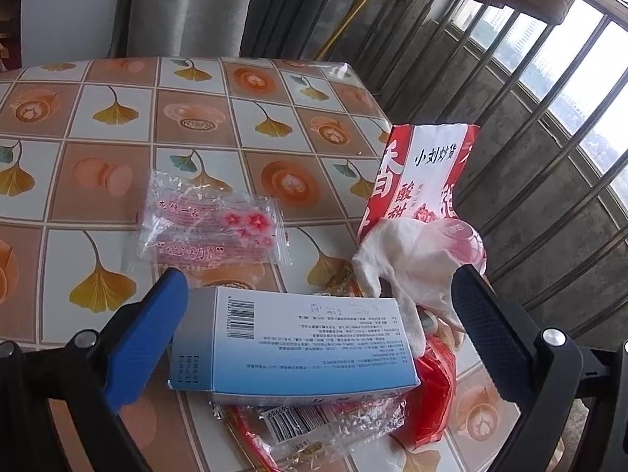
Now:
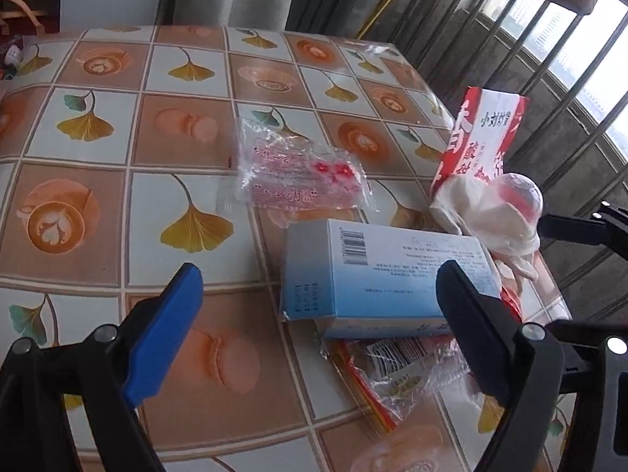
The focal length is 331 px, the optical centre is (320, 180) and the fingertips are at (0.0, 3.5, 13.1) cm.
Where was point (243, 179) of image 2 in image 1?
[148, 236]
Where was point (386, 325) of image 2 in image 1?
[273, 400]
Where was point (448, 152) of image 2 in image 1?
[375, 197]
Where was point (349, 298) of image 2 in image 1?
[229, 374]
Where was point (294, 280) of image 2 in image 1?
[179, 350]
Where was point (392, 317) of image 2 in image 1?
[278, 394]
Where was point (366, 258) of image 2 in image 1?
[253, 330]
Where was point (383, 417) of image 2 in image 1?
out of view
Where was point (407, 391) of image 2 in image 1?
[308, 456]
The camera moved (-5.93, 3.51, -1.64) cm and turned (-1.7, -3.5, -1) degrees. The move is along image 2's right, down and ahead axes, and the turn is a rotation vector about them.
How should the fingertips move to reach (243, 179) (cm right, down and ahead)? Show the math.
Match in image 1: (148, 236)
Lens distortion: too large to triangulate
Estimated depth: about 26.0 cm
Right of the camera = (x - centre x) * depth / focal length = (243 - 320) * 26.0 / 331 = -6.0 cm
Down from the camera = (y - centre y) * depth / focal length = (179 - 180) * 26.0 / 331 = -0.1 cm
Offset = (right, down, depth) - fingertips = (-6.0, -0.1, 26.0) - (0.0, 3.5, 13.1) = (-6.0, -3.6, 12.9) cm
Would closing now pinch that exact spot? no
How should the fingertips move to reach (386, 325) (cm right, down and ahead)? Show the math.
Match in image 1: (273, 400)
Lens distortion: too large to triangulate
Estimated depth: about 18.0 cm
Right of the camera: about 4.0 cm
Down from the camera: about 8.6 cm
Offset = (right, down, depth) - fingertips = (4.0, 8.6, 18.0) - (0.0, 3.5, 13.1) = (4.0, 5.1, 4.9) cm
Would closing now pinch that exact spot? no
